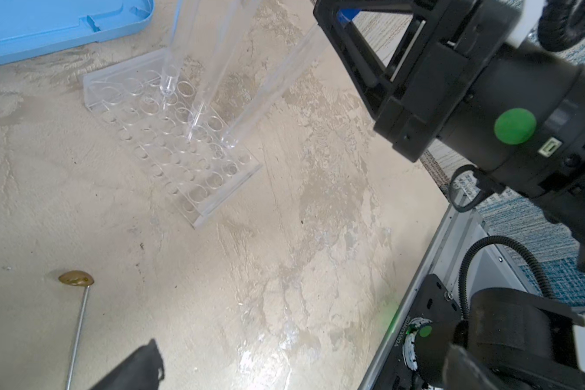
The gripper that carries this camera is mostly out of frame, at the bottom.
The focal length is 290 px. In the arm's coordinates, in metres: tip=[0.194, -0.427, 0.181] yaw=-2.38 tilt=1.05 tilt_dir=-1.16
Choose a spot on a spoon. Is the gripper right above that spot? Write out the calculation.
Spoon: at (76, 342)
Spot straight below the gripper: (184, 366)
Error right in the picture ≈ -0.070 m
Error up in the picture ≈ 0.013 m
Picture right, in the arm's axes = (cos(yaw), sin(yaw)) = (cos(-2.38), sin(-2.38)) = (-0.724, -0.690)
Picture up, in the arm's axes = (-sin(yaw), cos(yaw)) = (0.690, -0.724)
Move = error right * picture right + error up * picture up = -0.070 * (-0.724, -0.690) + 0.013 * (0.690, -0.724) = (0.060, 0.039) m
New position = tip + move = (0.194, -0.427) + (0.060, 0.039) = (0.254, -0.388) m
Length of the move = sqrt(0.060^2 + 0.039^2) = 0.072 m
Lined up (within 0.02 m)? 0.072 >= 0.02, so no
